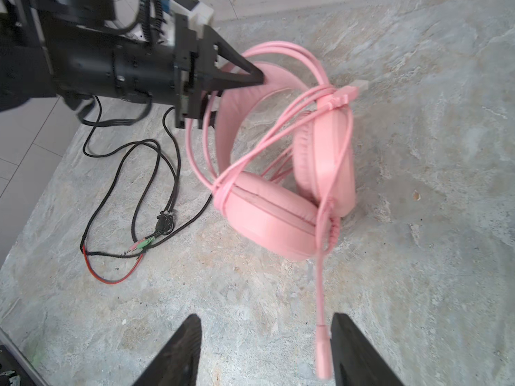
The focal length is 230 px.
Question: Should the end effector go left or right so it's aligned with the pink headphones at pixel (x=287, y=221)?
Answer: That's right.

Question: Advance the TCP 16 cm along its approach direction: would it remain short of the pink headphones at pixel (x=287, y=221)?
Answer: No

